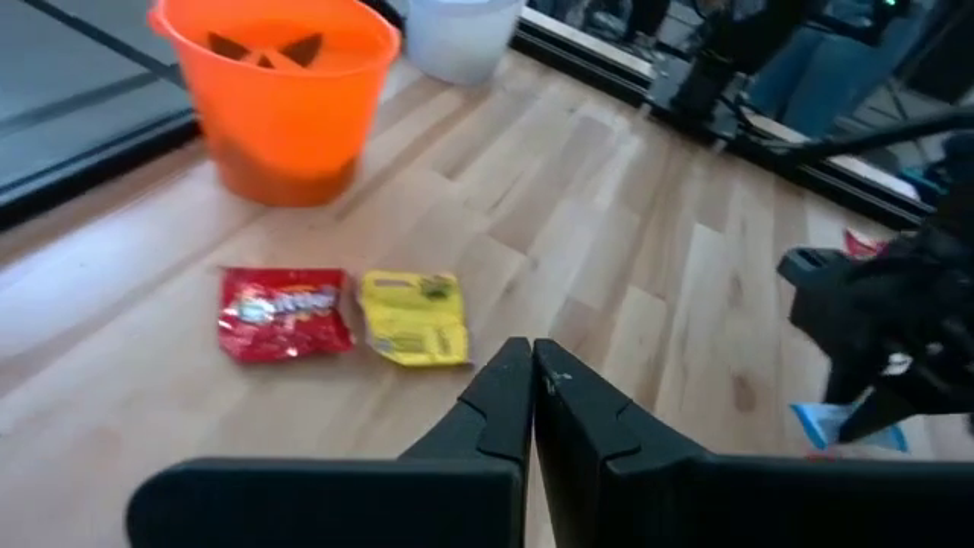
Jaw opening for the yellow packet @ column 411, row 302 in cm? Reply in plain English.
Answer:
Maybe 6.5 cm.
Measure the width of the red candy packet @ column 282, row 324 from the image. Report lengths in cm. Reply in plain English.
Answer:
6.9 cm, roughly.
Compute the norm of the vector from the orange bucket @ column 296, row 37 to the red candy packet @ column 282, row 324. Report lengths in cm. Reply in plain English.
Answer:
The distance is about 24.6 cm.
